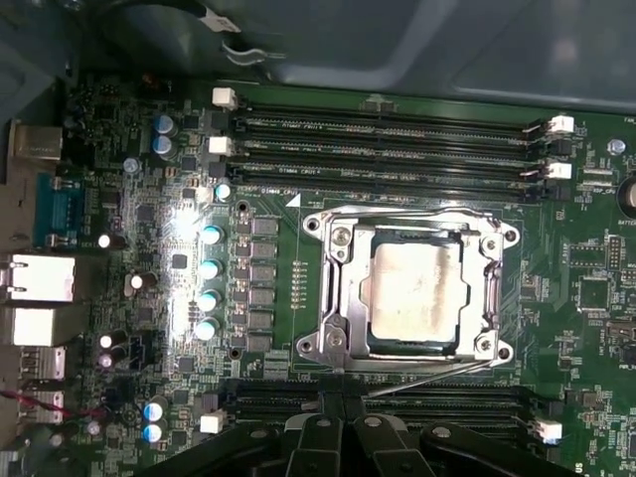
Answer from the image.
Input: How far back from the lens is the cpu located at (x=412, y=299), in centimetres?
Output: 17.8
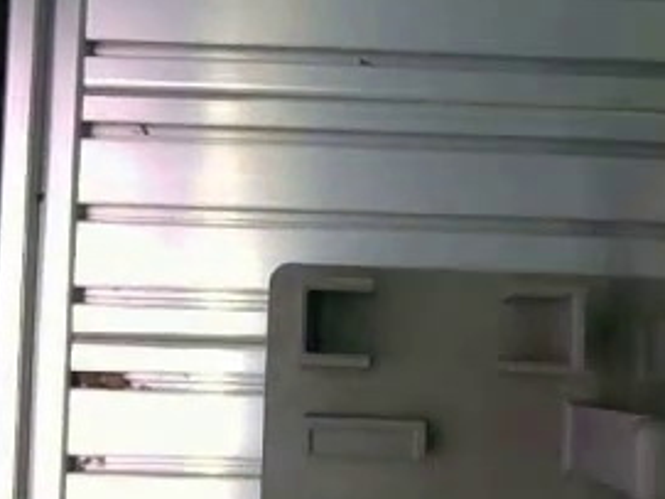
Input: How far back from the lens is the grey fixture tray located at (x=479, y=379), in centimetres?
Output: 45.3
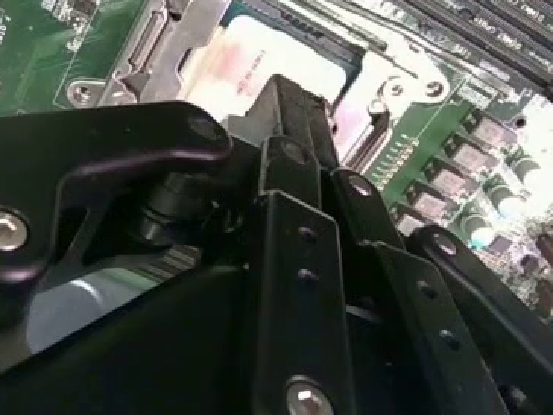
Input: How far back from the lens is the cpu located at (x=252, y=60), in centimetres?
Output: 17.4
